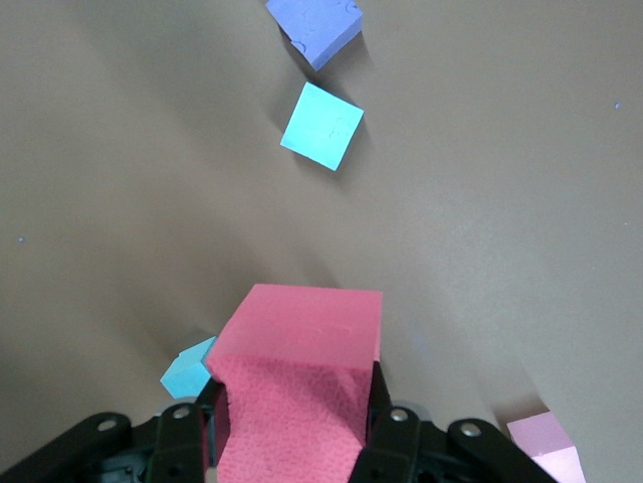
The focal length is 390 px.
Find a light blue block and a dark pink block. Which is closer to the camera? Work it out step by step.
Light blue block: at (323, 125), depth ≈ 36.0 cm
Dark pink block: at (293, 354), depth ≈ 13.0 cm
Comparison: 13.0 < 36.0
Answer: dark pink block
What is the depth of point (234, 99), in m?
0.413
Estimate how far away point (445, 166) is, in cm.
42.2
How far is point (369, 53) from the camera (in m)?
0.392
